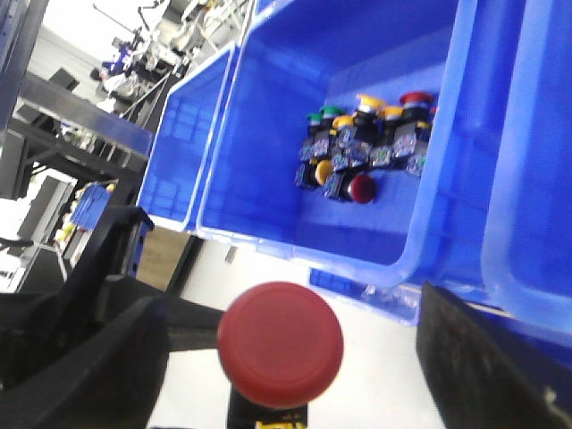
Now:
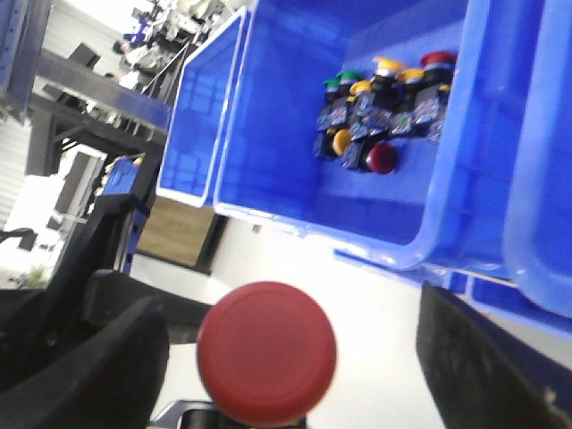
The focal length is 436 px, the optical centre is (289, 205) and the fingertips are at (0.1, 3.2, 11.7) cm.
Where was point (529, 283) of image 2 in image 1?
[504, 296]
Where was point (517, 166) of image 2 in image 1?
[493, 192]
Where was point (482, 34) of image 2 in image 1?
[461, 75]
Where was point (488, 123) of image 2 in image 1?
[465, 155]
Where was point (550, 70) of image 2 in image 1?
[522, 109]
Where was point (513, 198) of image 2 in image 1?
[489, 221]
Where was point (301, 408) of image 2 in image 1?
[313, 392]
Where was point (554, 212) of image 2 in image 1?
[526, 234]
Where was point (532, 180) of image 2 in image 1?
[508, 202]
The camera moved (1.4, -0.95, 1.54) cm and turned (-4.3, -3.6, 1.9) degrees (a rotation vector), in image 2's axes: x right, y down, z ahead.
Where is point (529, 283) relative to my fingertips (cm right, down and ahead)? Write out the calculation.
In image 1: (504, 296)
Lens distortion: small
With the camera's turn undone = (504, 296) rotated by (4.3, 3.6, -1.9) degrees = (539, 257)
Shift in y = 257 - 283 = -26 px
Pixels from centre = 257 - 205 = 52 px
Depth = (focal length * move down - pixels from centre * move ahead) / shift = (436 * (-0.95) - 52 * 1.54) / (-26) = (-414.2 - 80.08) / (-26) = -494.28 / (-26) = 19.0 cm
Right of the camera ≈ 10.3 cm
Down from the camera ≈ 3.4 cm
From the fingertips = (right, down, depth) - fingertips = (10.3, 3.4, 19.0) - (0.1, 3.2, 11.7) = (10.2, 0.2, 7.3) cm
If I closed now, would that point be between the fingertips? no
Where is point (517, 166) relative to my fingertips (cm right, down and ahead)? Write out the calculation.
In image 1: (493, 192)
Lens distortion: small
With the camera's turn undone = (493, 192) rotated by (4.3, 3.6, -1.9) degrees = (528, 151)
Shift in y = 151 - 166 = -15 px
Pixels from centre = 151 - 205 = -54 px
Depth = (focal length * move down - pixels from centre * move ahead) / shift = (436 * (-0.95) - (-54) * 1.54) / (-15) = (-414.2 - (-83.16)) / (-15) = -331.04 / (-15) = 22.1 cm
Right of the camera ≈ 11.4 cm
Down from the camera ≈ -1.9 cm
From the fingertips = (right, down, depth) - fingertips = (11.4, -1.9, 22.1) - (0.1, 3.2, 11.7) = (11.3, -5.1, 10.4) cm
If I closed now, would that point be between the fingertips? no
